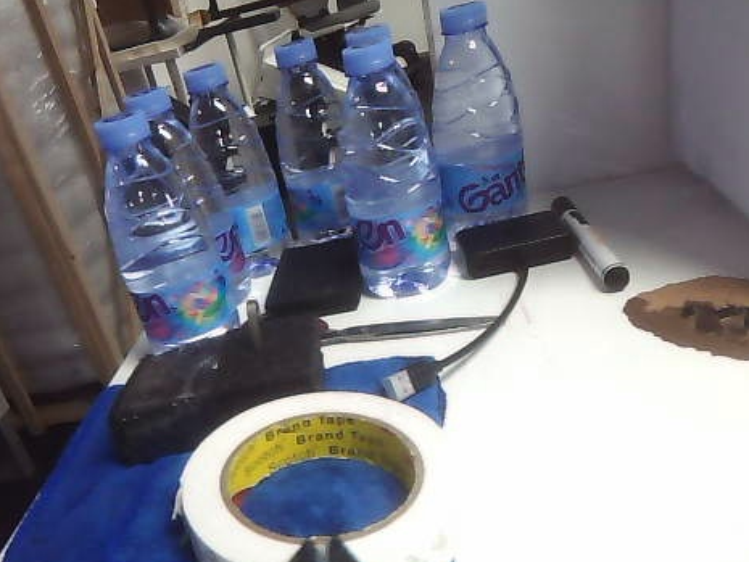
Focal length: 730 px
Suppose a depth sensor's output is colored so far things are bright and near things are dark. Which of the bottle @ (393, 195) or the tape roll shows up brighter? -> The bottle
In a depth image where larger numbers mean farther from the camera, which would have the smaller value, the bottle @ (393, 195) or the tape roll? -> The tape roll
